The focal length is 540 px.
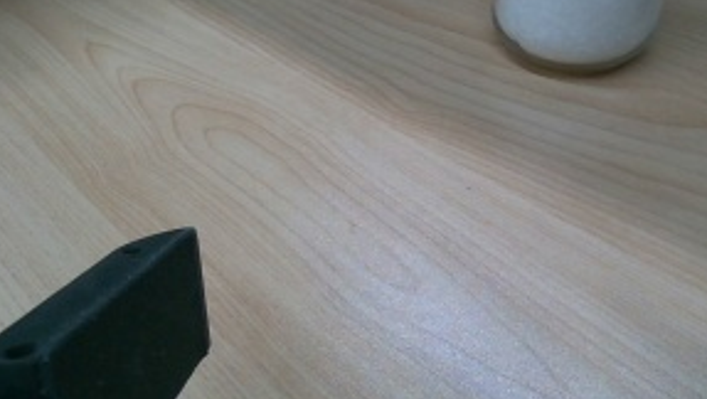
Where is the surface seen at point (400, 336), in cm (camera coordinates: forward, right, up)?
(11.3, 1.0, -2.9)

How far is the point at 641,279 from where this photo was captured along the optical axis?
11.8 centimetres

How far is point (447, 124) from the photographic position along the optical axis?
6.48 inches

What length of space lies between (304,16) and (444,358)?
161 mm

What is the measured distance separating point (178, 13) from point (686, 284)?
0.210m

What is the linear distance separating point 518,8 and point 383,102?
0.175 ft

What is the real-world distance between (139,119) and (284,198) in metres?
0.062

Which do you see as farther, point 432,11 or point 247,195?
point 432,11

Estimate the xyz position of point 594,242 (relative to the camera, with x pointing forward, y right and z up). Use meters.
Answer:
(0.127, 0.060, -0.011)

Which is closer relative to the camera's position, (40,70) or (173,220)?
(173,220)

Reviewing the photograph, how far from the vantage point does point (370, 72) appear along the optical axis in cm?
18.9

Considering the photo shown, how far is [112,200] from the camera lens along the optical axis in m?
0.150

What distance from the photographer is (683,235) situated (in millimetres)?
126

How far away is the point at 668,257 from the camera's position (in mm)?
122

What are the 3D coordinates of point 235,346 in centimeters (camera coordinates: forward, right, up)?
(11.5, -2.4, -3.1)

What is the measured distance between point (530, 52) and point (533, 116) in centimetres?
2.5

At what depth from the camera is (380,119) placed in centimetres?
16.9

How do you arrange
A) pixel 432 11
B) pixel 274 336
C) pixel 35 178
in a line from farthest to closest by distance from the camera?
pixel 432 11 > pixel 35 178 > pixel 274 336

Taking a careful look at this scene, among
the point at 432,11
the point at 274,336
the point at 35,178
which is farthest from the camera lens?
the point at 432,11

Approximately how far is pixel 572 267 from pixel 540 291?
0.45 inches

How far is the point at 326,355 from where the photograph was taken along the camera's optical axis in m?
0.111

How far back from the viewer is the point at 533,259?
0.125 metres

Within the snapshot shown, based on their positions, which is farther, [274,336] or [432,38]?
[432,38]
